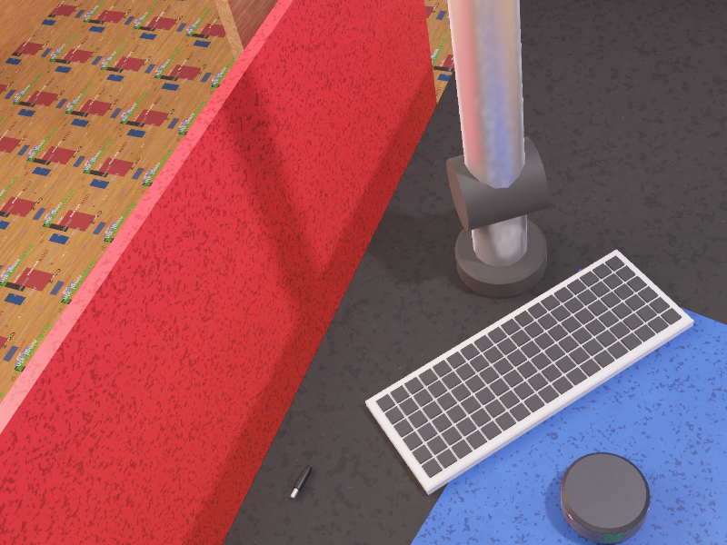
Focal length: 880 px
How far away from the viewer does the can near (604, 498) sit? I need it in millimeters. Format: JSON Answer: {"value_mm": 858}
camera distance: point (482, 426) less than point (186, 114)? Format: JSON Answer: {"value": true}
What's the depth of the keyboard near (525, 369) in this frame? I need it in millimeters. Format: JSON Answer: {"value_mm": 979}
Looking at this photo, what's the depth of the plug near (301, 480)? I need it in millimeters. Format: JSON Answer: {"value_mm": 951}
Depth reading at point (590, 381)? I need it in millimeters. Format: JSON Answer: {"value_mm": 961}
